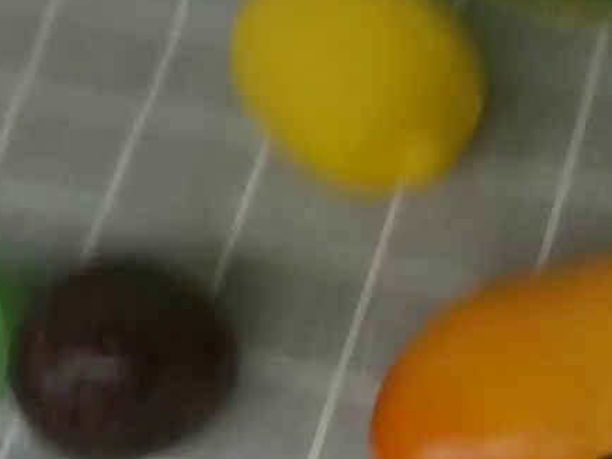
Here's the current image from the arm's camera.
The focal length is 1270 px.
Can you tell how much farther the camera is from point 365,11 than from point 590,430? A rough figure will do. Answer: Around 6cm, I think.
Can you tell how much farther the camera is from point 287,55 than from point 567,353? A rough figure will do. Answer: Around 6cm, I think.
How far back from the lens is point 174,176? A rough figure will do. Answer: The depth is 42cm.
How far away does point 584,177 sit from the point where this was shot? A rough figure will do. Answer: 38cm from the camera.
